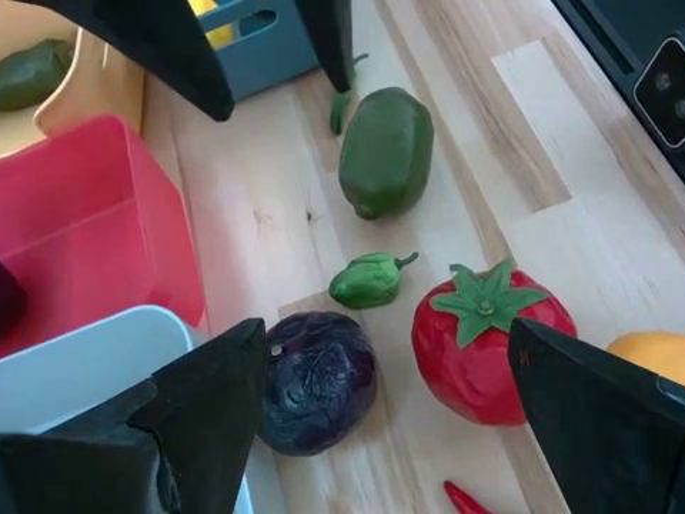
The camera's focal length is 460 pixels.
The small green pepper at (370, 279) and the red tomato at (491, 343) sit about 8 cm from each other.
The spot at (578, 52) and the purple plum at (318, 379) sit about 26 cm from each other.
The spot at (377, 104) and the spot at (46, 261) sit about 25 cm from each other.
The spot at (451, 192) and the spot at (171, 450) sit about 24 cm from each other.
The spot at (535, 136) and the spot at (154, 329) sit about 23 cm from each other.
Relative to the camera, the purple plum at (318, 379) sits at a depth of 19 cm.
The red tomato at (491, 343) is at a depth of 18 cm.
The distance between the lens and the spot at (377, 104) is 25 cm.
